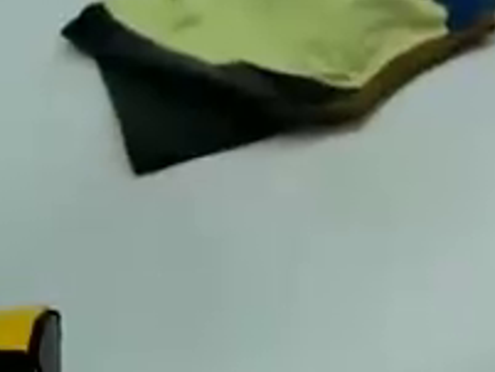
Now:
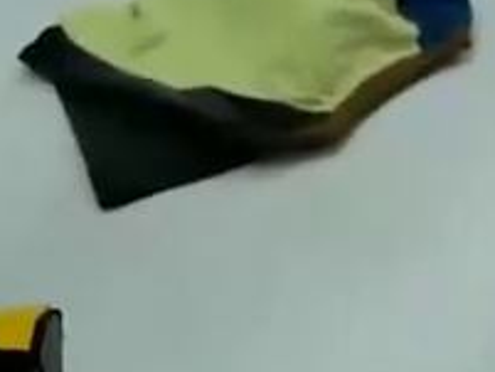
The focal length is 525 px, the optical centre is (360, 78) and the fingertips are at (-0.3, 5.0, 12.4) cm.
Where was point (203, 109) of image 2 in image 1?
[237, 83]
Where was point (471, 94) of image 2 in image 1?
out of view
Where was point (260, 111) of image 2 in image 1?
[291, 86]
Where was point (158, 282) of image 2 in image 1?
[185, 245]
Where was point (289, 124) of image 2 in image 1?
[318, 98]
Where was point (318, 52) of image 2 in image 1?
[349, 33]
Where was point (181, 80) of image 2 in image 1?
[216, 55]
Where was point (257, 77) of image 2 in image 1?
[289, 55]
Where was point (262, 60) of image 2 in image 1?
[294, 39]
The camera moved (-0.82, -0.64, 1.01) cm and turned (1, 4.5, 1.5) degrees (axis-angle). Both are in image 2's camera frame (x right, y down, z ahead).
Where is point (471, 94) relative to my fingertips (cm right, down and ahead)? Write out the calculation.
Same point in image 1: out of view, so can't triangulate
Depth by eye: about 30.8 cm
Right of the camera = (x - centre x) * depth / focal length = (471 - 360) * 30.8 / 525 = 6.5 cm
Down from the camera = (y - centre y) * depth / focal length = (94 - 78) * 30.8 / 525 = 0.9 cm
From the fingertips = (right, down, depth) - fingertips = (6.5, 0.9, 30.8) - (-0.3, 5.0, 12.4) = (6.8, -4.1, 18.4) cm
Between the fingers? no
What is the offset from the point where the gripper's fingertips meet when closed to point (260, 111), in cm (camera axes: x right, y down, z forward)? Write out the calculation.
Same point in image 1: (291, 86)
Lens distortion: too large to triangulate
Depth by eye: about 29.0 cm
Right of the camera = (x - centre x) * depth / focal length = (260 - 360) * 29.0 / 525 = -5.5 cm
Down from the camera = (y - centre y) * depth / focal length = (111 - 78) * 29.0 / 525 = 1.8 cm
From the fingertips = (right, down, depth) - fingertips = (-5.5, 1.8, 29.0) - (-0.3, 5.0, 12.4) = (-5.2, -3.2, 16.6) cm
Between the fingers? no
